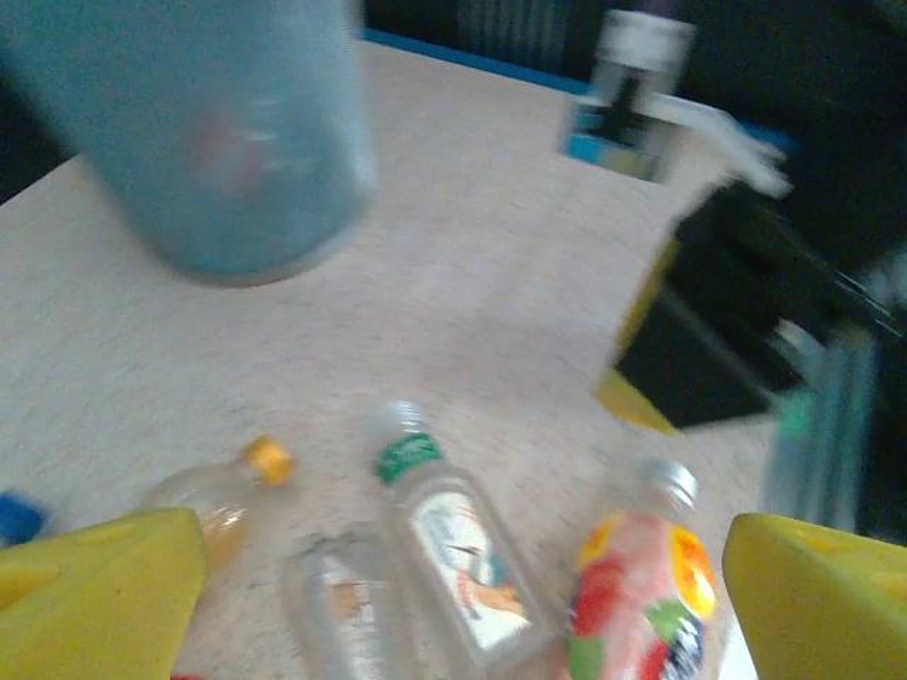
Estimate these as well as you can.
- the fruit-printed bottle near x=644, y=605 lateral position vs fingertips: 9 cm right.
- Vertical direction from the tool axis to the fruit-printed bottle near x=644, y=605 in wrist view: Down.
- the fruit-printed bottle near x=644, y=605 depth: 26 cm.
